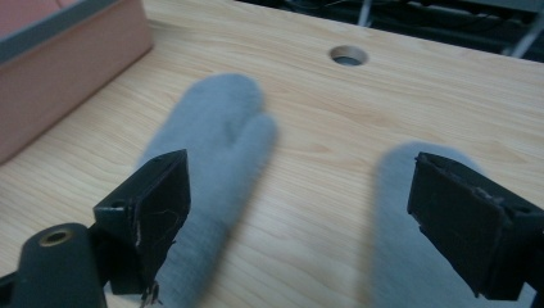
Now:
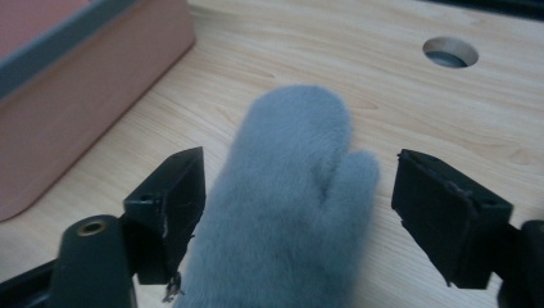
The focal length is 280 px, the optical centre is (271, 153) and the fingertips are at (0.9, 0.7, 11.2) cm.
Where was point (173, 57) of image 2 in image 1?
[133, 56]
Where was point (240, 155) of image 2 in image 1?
[174, 116]
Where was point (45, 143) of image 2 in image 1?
[23, 109]
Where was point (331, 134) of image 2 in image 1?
[243, 103]
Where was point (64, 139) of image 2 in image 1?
[39, 109]
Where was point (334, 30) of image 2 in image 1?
[264, 39]
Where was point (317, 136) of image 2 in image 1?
[232, 104]
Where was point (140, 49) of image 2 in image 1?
[105, 47]
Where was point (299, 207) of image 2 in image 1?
[211, 144]
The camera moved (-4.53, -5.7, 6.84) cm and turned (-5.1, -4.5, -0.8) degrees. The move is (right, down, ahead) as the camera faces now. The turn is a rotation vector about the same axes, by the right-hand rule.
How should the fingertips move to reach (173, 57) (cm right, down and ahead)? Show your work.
Match in image 1: (133, 56)
Lens distortion: small
Corrected for the turn = (133, 56) rotated by (5.1, 4.5, 0.8) degrees = (157, 29)
Shift in y = 29 - 57 = -28 px
Pixels from centre = 29 - 153 = -124 px
Depth = (focal length × move down - pixels from centre × move ahead) / shift = (280 × (-5.7) - (-124) × 6.84) / (-28) = (-1596 - (-848.16)) / (-28) = -747.84 / (-28) = 26.7 cm
Right of the camera = (x - centre x) × depth / focal length = (173 - 271) × 26.7 / 280 = -9.3 cm
Down from the camera = (y - centre y) × depth / focal length = (57 - 153) × 26.7 / 280 = -9.2 cm
Offset = (right, down, depth) - fingertips = (-9.3, -9.2, 26.7) - (0.9, 0.7, 11.2) = (-10.2, -9.9, 15.5) cm
Between the fingers? no
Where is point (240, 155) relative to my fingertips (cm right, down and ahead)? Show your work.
Match in image 1: (174, 116)
Lens distortion: small
Corrected for the turn = (174, 116) rotated by (5.1, 4.5, 0.8) degrees = (197, 90)
Shift in y = 90 - 155 = -65 px
Pixels from centre = 90 - 153 = -63 px
Depth = (focal length × move down - pixels from centre × move ahead) / shift = (280 × (-5.7) - (-63) × 6.84) / (-65) = (-1596 - (-430.92)) / (-65) = -1165.08 / (-65) = 17.9 cm
Right of the camera = (x - centre x) × depth / focal length = (240 - 271) × 17.9 / 280 = -2.0 cm
Down from the camera = (y - centre y) × depth / focal length = (155 - 153) × 17.9 / 280 = 0.1 cm
Offset = (right, down, depth) - fingertips = (-2.0, 0.1, 17.9) - (0.9, 0.7, 11.2) = (-2.9, -0.6, 6.7) cm
Between the fingers? no
